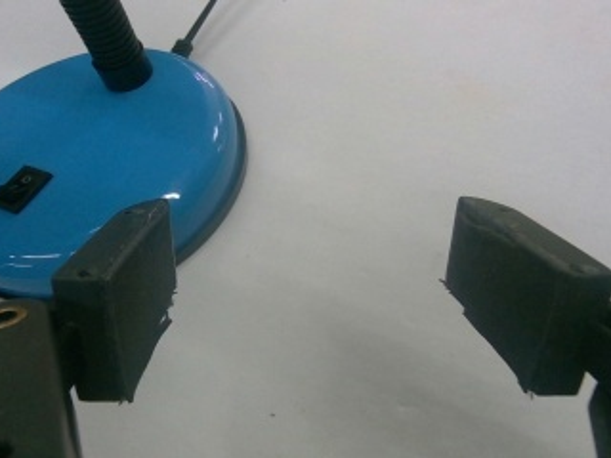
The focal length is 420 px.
<question>Next, the distance between the black rocker switch seen at (20, 187) and the surface at (138, 334). I need it in m.</question>
<answer>approx. 0.120m</answer>
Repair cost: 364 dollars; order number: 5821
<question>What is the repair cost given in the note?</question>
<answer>364 dollars</answer>
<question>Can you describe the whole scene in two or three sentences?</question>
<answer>A shiny blue round base with a black ribbed neck and a cord stands on a white surface at the upper left. Two dark gripper fingers reach in from the left and right sides, with nothing held between them. The rest of the surface is mostly bare.</answer>
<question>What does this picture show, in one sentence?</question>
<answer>It shows an open gripper with two dark fingers over a white surface, beside a round blue base with a black flexible neck.</answer>
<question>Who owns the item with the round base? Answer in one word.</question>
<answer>Unknown</answer>
